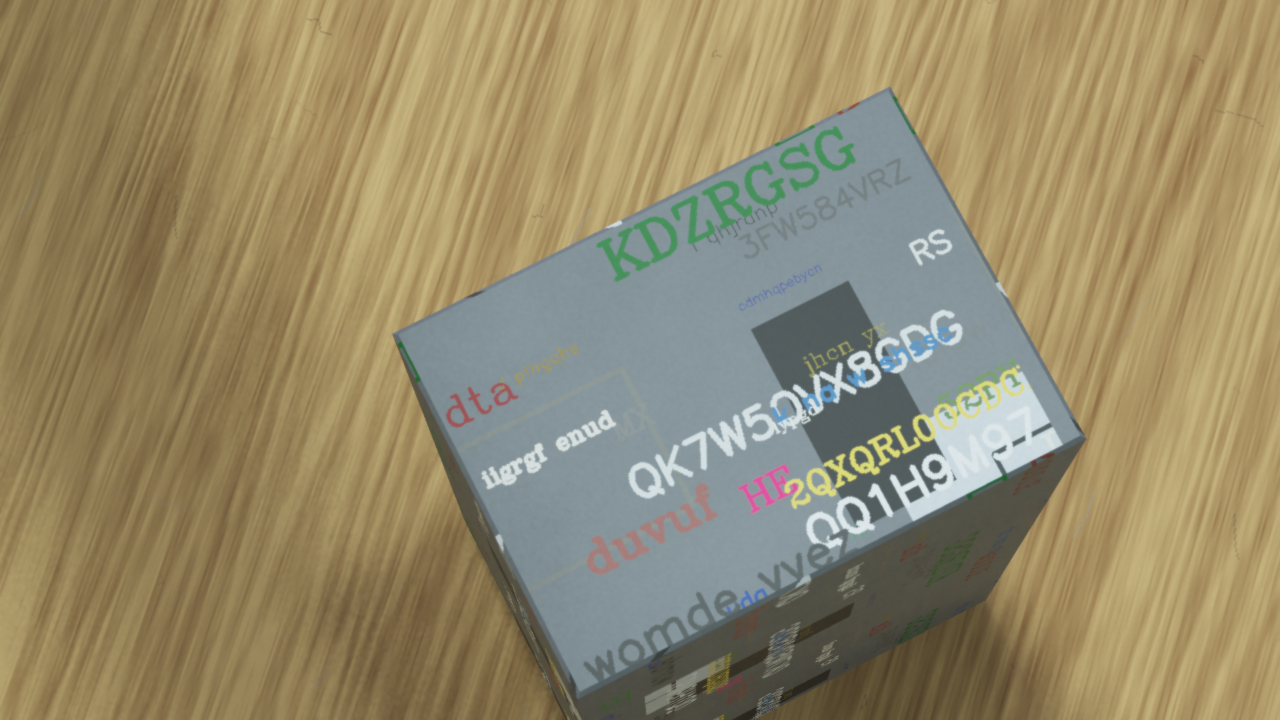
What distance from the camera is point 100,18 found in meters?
0.693

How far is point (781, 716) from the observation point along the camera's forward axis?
2.154 ft

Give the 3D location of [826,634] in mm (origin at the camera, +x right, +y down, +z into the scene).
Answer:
(34, 50, 573)

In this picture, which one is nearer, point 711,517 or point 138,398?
point 711,517

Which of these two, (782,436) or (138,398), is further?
(138,398)

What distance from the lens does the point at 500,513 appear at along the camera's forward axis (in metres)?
0.493

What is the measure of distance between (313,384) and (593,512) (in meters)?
0.192

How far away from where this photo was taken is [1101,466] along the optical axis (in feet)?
2.190

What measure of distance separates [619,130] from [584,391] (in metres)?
0.196

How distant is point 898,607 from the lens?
59.0cm

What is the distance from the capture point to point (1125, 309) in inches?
26.59

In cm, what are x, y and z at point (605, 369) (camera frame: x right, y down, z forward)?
(-0.6, 0.2, 49.8)

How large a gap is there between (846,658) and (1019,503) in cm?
10.8

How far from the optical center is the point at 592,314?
1.642ft

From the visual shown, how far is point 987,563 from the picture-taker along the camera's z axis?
59.5 centimetres

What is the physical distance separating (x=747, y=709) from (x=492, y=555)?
0.082m

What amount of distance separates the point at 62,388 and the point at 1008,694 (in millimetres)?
213

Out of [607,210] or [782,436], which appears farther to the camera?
[607,210]

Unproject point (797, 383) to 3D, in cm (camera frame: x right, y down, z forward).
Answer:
(2.5, 0.4, 49.8)

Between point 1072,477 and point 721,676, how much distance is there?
14.1 cm

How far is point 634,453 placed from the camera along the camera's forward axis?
495mm
